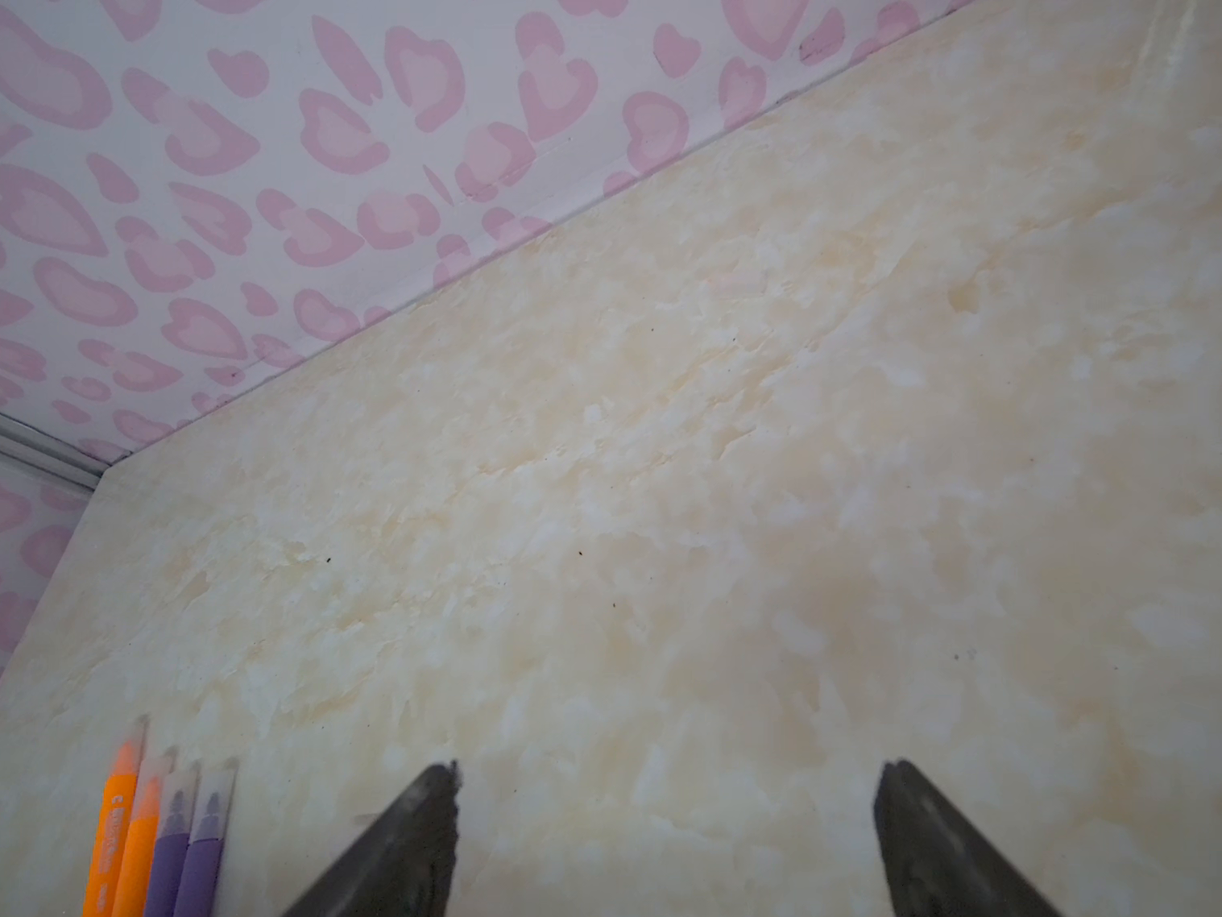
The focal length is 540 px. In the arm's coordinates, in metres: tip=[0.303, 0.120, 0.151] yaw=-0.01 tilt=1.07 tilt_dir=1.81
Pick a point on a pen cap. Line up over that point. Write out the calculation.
Pen cap: pixel (181, 783)
Spot straight below the gripper: (818, 824)
Offset right in the image ≈ -0.399 m
Offset up in the image ≈ 0.021 m
Image right, in the arm's axes = (cos(yaw), sin(yaw)) = (cos(-0.01), sin(-0.01)) = (1.000, -0.010)
Image up, in the arm's axes = (-sin(yaw), cos(yaw)) = (0.010, 1.000)
Move = offset right * image right + offset up * image up = -0.399 * (1.000, -0.010) + 0.021 * (0.010, 1.000) = (-0.399, 0.025) m
New position = tip + move = (0.303, 0.120) + (-0.399, 0.025) = (-0.096, 0.145) m
Distance to move = sqrt((-0.399)^2 + 0.025^2) = 0.400 m
Lined up already (within 0.02 m)? 0.400 >= 0.02, so no
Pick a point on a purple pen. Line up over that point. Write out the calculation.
Purple pen: pixel (203, 857)
Spot straight below the gripper: (818, 824)
Offset right in the image ≈ -0.343 m
Offset up in the image ≈ -0.015 m
Image right, in the arm's axes = (cos(yaw), sin(yaw)) = (cos(-0.01), sin(-0.01)) = (1.000, -0.010)
Image up, in the arm's axes = (-sin(yaw), cos(yaw)) = (0.010, 1.000)
Move = offset right * image right + offset up * image up = -0.343 * (1.000, -0.010) + (-0.015) * (0.010, 1.000) = (-0.343, -0.012) m
New position = tip + move = (0.303, 0.120) + (-0.343, -0.012) = (-0.040, 0.108) m
Distance to move = sqrt((-0.343)^2 + (-0.012)^2) = 0.343 m
Lined up already (within 0.02 m)? 0.343 >= 0.02, so no
